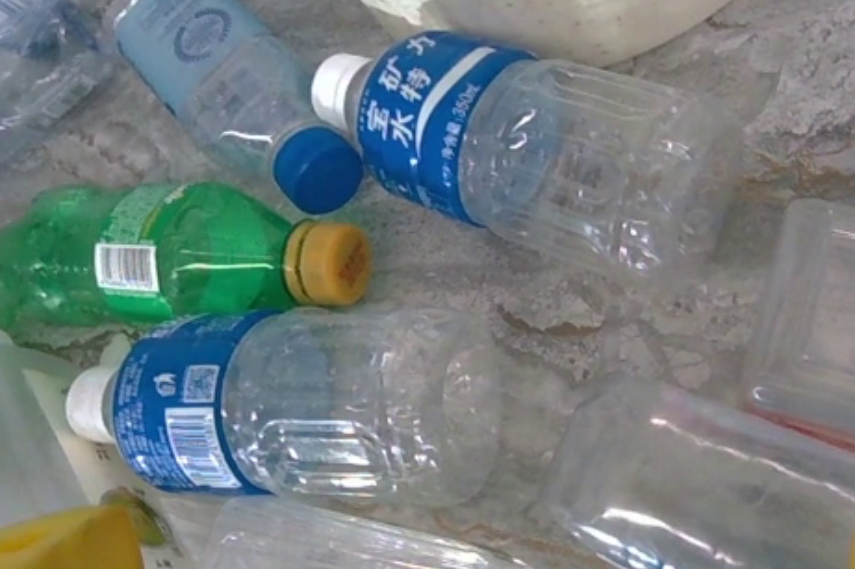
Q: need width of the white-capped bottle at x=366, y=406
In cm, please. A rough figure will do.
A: 6 cm
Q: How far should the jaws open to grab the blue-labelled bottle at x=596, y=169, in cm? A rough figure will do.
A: 6 cm
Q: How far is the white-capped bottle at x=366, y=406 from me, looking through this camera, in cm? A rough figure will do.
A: 20 cm
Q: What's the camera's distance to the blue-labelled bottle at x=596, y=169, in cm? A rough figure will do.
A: 21 cm
